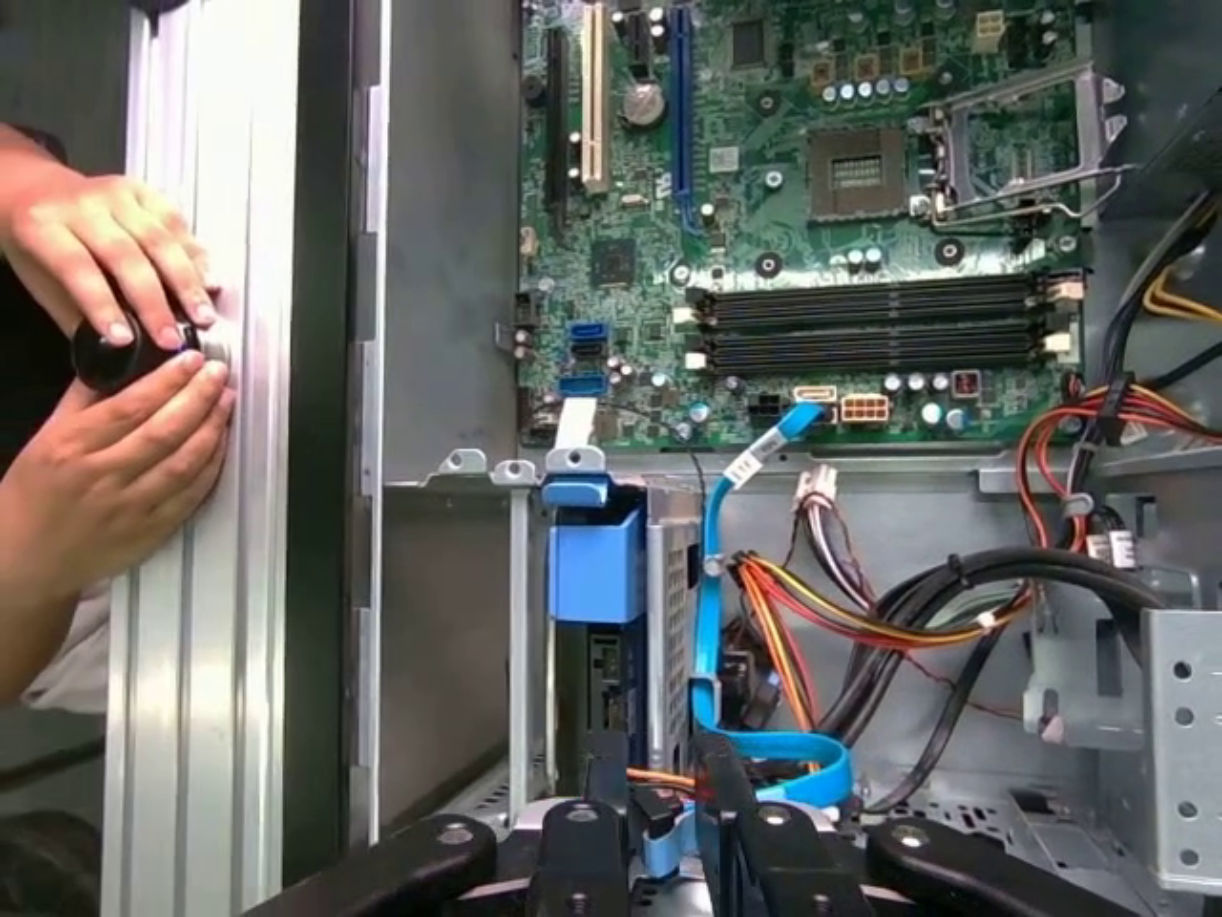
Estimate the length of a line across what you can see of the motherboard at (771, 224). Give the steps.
Physical size ≈ 24.4 cm
Edges: (522, 224), (1083, 224)
Size in the image = 1083 − 522 = 561 px
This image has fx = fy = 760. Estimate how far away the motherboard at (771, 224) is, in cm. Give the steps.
Depth = focal length × physical size / size in the image = 760 × 24.4 / 561 = 33.1 cm
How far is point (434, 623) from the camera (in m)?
0.290
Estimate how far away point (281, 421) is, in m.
0.426
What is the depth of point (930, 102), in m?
0.317
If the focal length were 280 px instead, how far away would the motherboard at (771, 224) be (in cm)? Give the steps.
Depth = focal length × physical size / size in the image = 280 × 24.4 / 561 = 12.2 cm
